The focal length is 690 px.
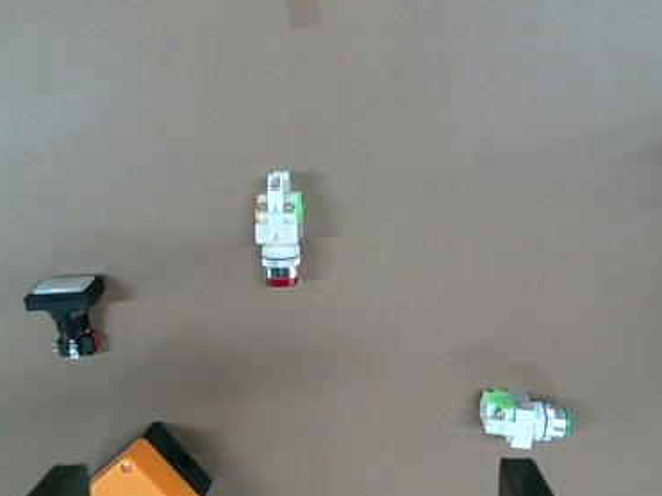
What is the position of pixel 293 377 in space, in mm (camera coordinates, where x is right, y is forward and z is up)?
(-29, 552, -102)

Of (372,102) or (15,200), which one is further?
(15,200)

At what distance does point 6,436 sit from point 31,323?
4.01 inches

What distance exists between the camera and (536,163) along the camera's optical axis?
1.650ft

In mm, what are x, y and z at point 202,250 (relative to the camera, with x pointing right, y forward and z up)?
(-99, 537, -2)

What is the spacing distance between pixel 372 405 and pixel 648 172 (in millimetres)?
274

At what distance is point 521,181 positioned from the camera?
506mm

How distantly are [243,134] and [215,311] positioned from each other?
0.459 feet

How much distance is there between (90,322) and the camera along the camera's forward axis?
0.55 meters

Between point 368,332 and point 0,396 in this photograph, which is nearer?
point 368,332

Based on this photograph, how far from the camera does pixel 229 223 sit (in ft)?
1.74

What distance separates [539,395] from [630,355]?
75 mm

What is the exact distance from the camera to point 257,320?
21.44 inches

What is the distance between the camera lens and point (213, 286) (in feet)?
1.78

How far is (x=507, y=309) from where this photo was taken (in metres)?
0.53

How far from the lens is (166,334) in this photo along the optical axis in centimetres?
55.3

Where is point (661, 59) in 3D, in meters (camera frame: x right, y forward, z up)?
(0.235, 0.481, 0.134)

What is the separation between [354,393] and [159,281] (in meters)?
0.18

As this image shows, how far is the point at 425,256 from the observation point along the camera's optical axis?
1.718 ft

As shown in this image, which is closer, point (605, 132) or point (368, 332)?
point (605, 132)

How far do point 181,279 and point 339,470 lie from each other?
0.20 m
